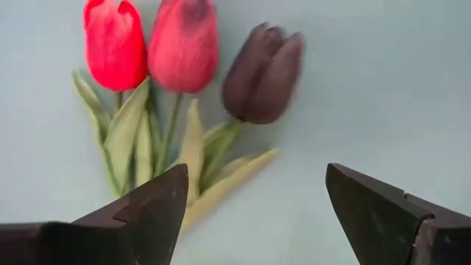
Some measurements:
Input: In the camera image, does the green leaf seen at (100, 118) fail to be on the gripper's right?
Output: Yes.
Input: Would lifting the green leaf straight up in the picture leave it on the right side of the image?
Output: No.
